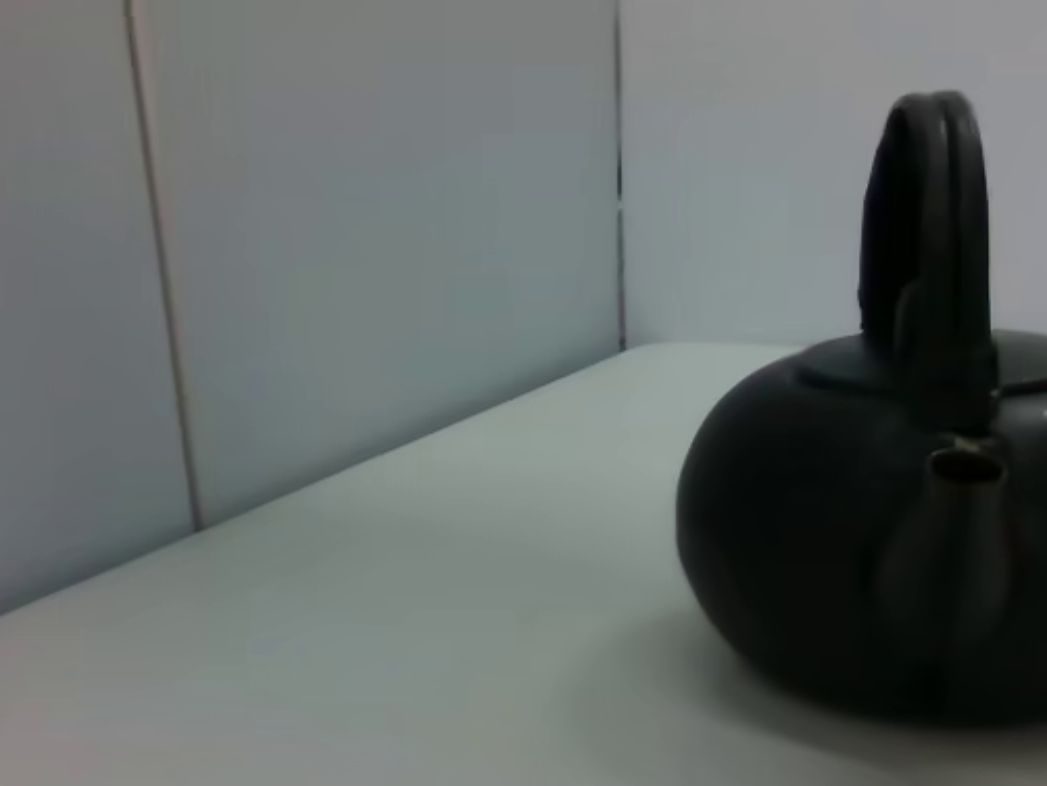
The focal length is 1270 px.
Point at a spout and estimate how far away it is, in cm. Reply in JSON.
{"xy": [947, 568], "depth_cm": 26.5}
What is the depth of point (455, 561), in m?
0.479
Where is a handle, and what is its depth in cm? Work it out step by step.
Pixel: (924, 292)
Opposite edges: (914, 94), (934, 423)
Apparent size = √((934 - 914)² + (423 - 94)²) = 330 px
Physical size ≈ 8.3 cm
Distance = focal length × physical size / apparent size = 1270 × 8.3 / 330 = 31.9 cm
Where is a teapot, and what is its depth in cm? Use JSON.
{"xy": [864, 488], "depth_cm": 30.0}
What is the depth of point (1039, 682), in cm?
30.2
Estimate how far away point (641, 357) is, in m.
0.806
